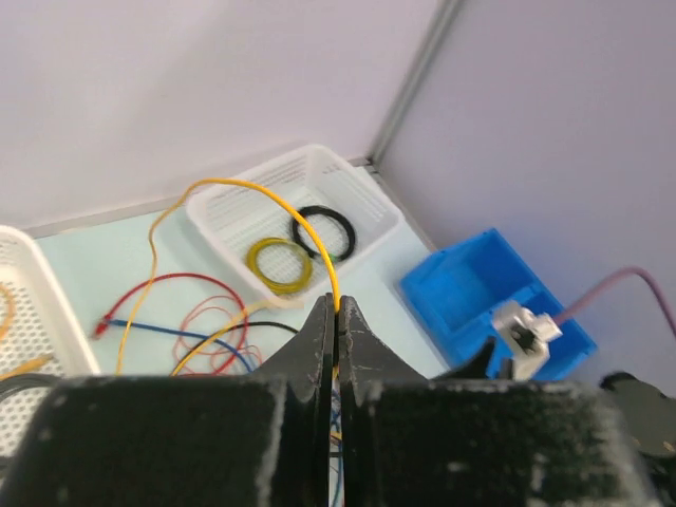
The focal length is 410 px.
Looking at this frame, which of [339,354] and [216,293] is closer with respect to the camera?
[339,354]

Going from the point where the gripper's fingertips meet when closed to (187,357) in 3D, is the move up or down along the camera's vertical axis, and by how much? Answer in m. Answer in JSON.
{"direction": "down", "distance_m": 0.138}

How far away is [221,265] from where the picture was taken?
0.75m

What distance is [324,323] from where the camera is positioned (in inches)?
4.41

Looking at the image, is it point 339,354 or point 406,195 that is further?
point 406,195

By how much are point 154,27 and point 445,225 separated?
0.71 meters

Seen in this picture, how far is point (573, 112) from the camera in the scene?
698 mm

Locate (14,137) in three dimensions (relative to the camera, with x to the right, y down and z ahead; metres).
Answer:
(-0.447, -0.162, 0.558)

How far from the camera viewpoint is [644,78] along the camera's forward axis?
605 mm

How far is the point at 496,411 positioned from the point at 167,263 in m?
0.76

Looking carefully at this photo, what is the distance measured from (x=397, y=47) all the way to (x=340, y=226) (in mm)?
383

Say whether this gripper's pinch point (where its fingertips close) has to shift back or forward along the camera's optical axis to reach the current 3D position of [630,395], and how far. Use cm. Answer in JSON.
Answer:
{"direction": "forward", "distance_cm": 16.3}

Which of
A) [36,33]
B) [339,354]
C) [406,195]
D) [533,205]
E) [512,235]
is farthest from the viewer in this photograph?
[406,195]

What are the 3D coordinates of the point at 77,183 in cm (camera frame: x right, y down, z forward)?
(-43.2, -12.0, 67.0)

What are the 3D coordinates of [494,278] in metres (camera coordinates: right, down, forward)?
(0.337, 0.048, 0.905)

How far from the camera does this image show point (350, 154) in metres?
1.05

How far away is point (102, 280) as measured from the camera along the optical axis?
2.186 feet

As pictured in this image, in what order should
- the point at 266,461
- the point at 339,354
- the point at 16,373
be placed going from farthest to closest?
the point at 16,373
the point at 339,354
the point at 266,461

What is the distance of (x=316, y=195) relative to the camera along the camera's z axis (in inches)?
36.25

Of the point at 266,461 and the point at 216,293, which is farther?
the point at 216,293

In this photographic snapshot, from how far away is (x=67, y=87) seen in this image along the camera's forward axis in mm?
544

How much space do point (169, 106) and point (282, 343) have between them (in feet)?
1.40

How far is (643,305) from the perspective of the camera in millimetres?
696

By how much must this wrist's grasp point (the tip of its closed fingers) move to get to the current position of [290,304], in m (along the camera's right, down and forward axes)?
(-0.075, 0.056, 0.481)

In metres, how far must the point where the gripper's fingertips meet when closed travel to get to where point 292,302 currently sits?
0.49

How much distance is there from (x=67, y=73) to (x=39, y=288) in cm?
30.3

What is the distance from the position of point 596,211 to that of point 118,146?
0.81 m
